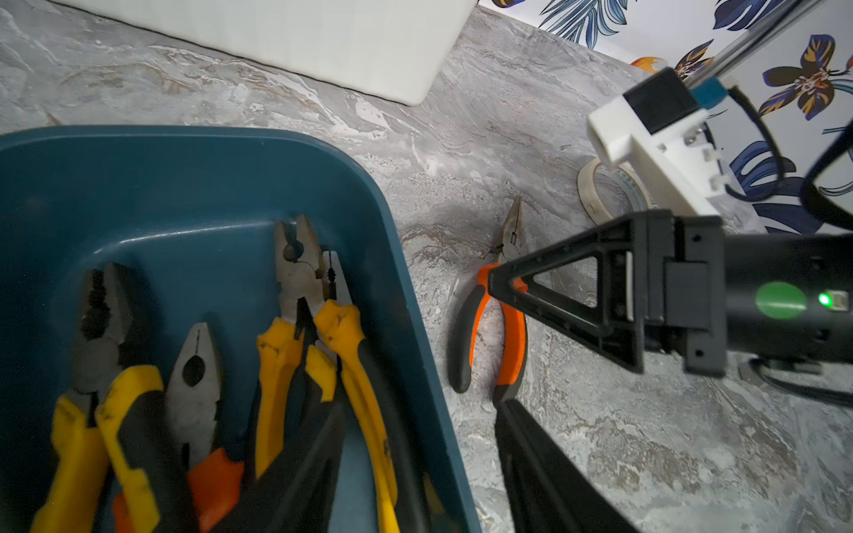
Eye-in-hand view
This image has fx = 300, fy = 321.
[request] Need the left-right offset of the yellow-handled pliers at pixel <108, 415> wrt the fingertips. Use m. Roughly is fine.
[reply] left 0.12
[request] With 0.039 m more along my pointing direction, would I still be short of the yellow-handled pliers at pixel <108, 415>? (yes/no)
[reply] no
